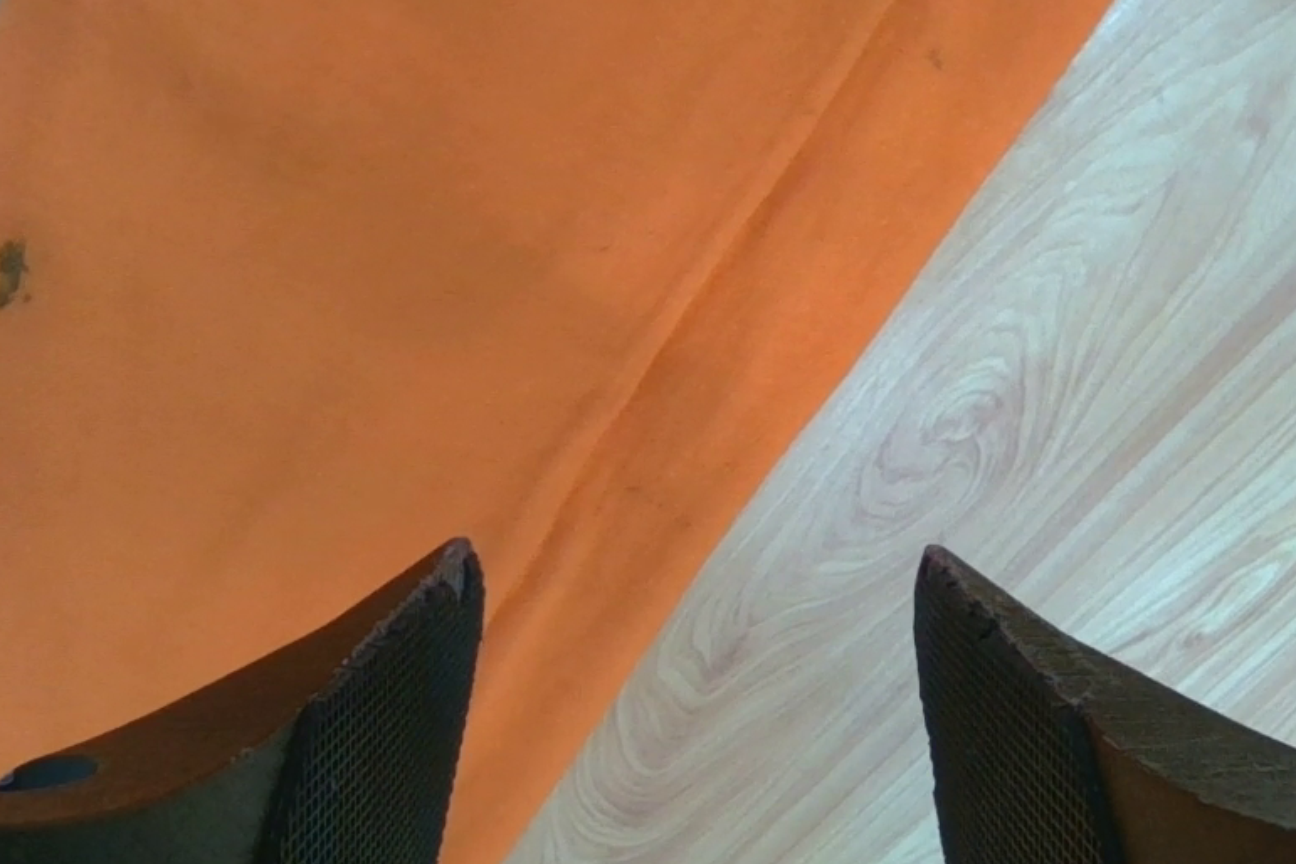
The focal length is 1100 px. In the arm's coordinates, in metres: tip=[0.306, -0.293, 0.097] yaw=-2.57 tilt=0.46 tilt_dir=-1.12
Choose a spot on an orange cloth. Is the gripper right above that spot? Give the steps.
Orange cloth: pixel (501, 111)
Where the gripper would land: (673, 363)
Gap right in the picture ≈ -0.032 m
Gap up in the picture ≈ 0.049 m
Picture right, in the arm's axes = (cos(yaw), sin(yaw)) = (cos(-2.57), sin(-2.57)) = (-0.841, -0.541)
Picture up, in the arm's axes = (-sin(yaw), cos(yaw)) = (0.541, -0.841)
Move = gap right × picture right + gap up × picture up = -0.032 × (-0.841, -0.541) + 0.049 × (0.541, -0.841) = (0.053, -0.024) m
New position = tip + move = (0.306, -0.293) + (0.053, -0.024) = (0.359, -0.317) m
Distance to move = √(0.053² + (-0.024)²) = 0.058 m
Lined up (within 0.02 m)? 0.058 ≥ 0.02, so no
